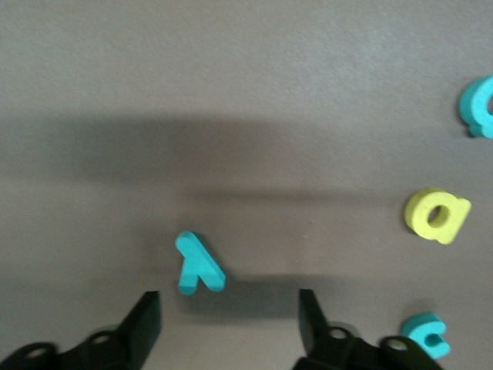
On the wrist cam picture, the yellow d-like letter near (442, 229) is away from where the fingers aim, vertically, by 4 cm up.
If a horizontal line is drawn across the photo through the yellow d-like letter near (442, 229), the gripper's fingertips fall below it.
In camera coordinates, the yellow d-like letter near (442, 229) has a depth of 14 cm.
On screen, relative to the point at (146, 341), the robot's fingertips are higher.
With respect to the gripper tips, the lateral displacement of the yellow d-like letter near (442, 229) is 10 cm to the right.
